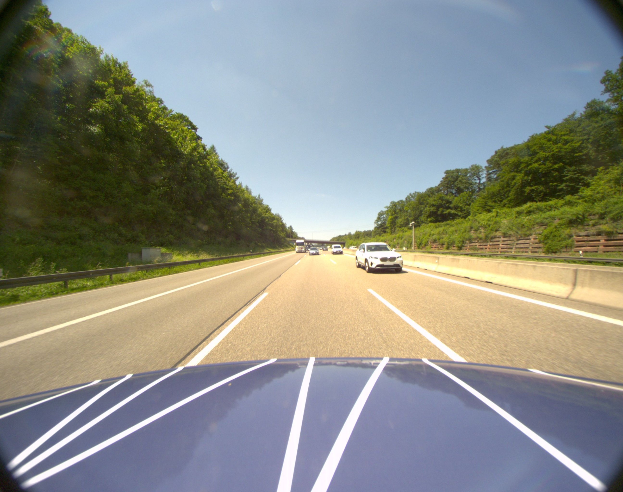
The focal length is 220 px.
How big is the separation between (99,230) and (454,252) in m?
47.9

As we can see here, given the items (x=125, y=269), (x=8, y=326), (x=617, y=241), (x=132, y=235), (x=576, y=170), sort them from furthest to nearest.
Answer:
(x=576, y=170)
(x=617, y=241)
(x=132, y=235)
(x=125, y=269)
(x=8, y=326)

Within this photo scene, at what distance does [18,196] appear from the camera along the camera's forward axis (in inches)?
570

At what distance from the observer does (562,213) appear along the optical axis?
2691 centimetres

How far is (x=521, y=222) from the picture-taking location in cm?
3175

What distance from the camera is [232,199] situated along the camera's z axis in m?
40.7

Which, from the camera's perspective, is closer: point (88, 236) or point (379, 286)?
point (379, 286)

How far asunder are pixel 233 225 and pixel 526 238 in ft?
164

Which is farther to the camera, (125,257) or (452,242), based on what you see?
(452,242)

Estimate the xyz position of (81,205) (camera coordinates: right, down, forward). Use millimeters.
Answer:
(-19162, -3587, 18143)

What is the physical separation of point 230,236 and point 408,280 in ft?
135

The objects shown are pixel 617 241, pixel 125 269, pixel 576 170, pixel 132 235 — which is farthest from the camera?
pixel 576 170

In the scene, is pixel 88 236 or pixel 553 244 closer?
pixel 88 236

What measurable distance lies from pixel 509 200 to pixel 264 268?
64807 millimetres

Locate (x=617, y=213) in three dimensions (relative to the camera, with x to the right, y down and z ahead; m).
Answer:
(30.20, -3.41, 21.68)

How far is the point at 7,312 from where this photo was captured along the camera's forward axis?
6485mm

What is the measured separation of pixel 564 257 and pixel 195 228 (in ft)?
138

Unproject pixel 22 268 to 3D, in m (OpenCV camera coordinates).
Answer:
(-12.65, 0.89, 9.53)

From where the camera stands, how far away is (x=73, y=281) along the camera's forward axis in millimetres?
8961

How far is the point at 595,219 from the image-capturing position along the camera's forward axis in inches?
927

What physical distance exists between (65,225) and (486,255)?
4620cm

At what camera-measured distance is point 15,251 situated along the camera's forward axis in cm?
997

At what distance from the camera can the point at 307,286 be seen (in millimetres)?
9082
